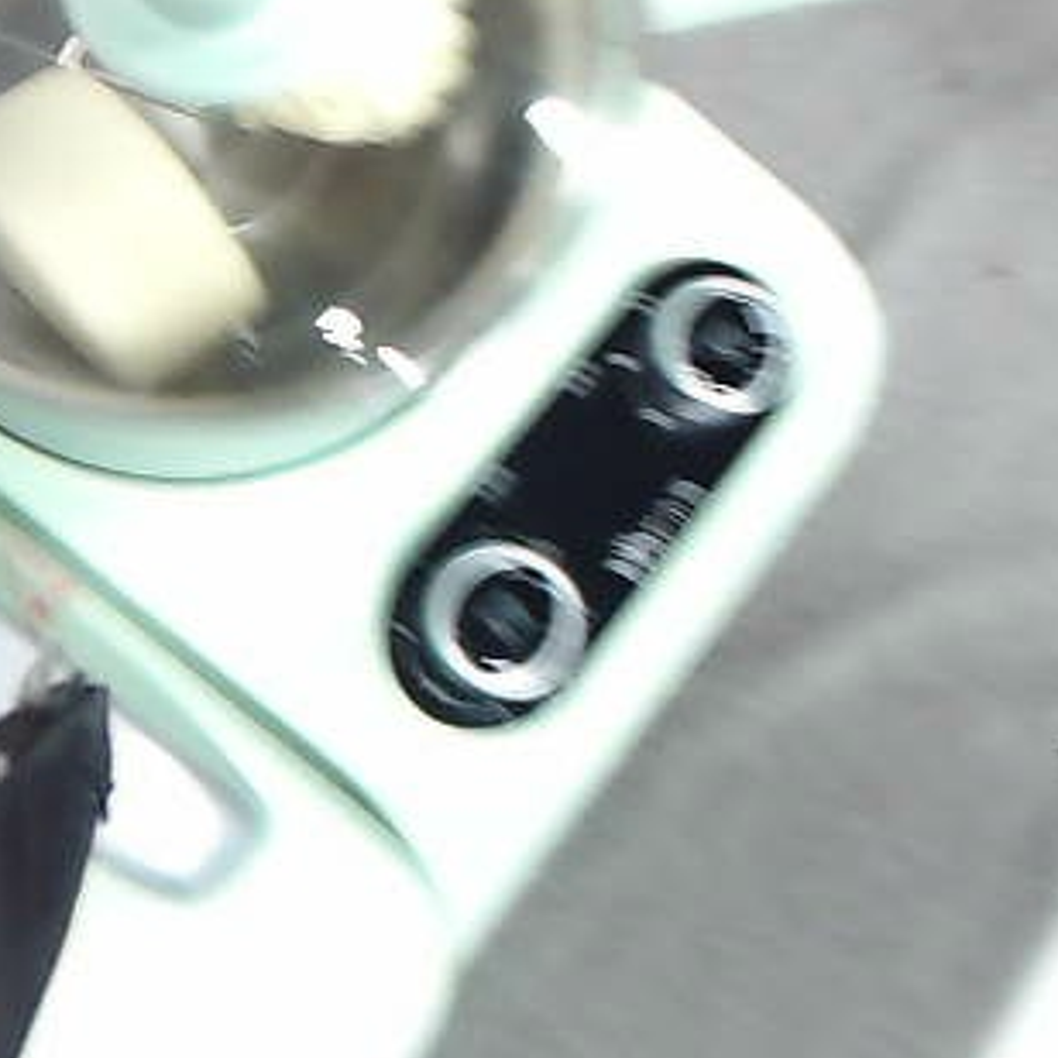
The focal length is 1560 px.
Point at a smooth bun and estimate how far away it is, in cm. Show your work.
Position in the image: (108, 224)
Edges: (0, 97), (200, 354)
Apparent span = sqrt((200 - 0)^2 + (354 - 97)^2) = 326 px
Actual span: about 6.4 cm
Depth = focal length * actual span / apparent span = 1560 * 6.4 / 326 = 30.6 cm
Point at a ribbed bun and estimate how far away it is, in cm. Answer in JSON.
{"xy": [386, 32], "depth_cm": 31.8}
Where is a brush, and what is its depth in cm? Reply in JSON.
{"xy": [176, 36], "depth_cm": 26.1}
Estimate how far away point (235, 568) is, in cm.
35.3
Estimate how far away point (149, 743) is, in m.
0.305
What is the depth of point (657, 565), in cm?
37.5
